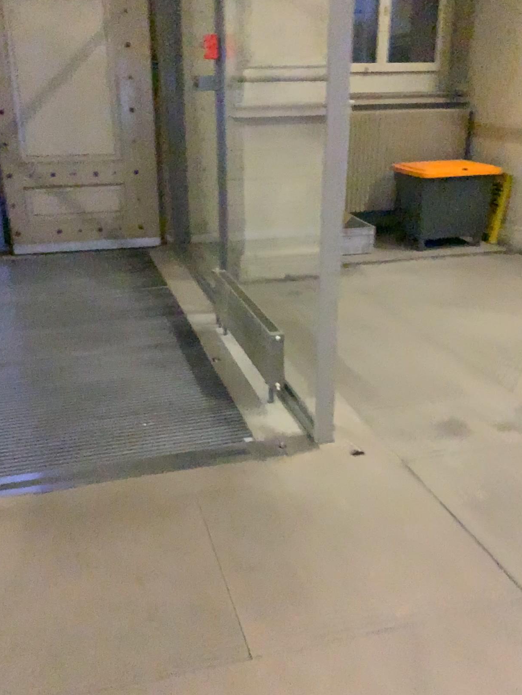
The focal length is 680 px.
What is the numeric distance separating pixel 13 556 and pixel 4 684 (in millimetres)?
546

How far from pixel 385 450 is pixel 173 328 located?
73.4 inches

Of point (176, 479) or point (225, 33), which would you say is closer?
point (176, 479)

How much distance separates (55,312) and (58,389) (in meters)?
1.25

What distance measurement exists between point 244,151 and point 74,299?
163 cm

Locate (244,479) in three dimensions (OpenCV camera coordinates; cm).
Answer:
(-7, 53, 277)

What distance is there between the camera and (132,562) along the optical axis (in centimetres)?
227

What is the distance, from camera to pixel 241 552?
7.64 feet

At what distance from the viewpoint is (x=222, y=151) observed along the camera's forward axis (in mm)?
4318

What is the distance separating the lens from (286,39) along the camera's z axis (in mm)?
4867

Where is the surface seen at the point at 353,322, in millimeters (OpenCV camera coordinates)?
(604, -166, 4487)

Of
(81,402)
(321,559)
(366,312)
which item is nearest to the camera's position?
(321,559)

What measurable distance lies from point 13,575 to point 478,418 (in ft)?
7.07

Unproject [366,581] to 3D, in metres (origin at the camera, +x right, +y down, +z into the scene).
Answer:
(0.34, 0.75, 2.20)

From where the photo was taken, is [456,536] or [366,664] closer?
[366,664]

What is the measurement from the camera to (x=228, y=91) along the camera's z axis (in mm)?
4264

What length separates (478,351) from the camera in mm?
4032

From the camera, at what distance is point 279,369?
11.4 ft

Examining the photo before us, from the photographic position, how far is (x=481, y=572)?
2.25 m

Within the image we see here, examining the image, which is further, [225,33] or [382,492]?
[225,33]

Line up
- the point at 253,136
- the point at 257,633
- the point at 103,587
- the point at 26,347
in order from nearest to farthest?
1. the point at 257,633
2. the point at 103,587
3. the point at 26,347
4. the point at 253,136

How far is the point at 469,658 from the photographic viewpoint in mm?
1914

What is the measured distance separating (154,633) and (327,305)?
188cm
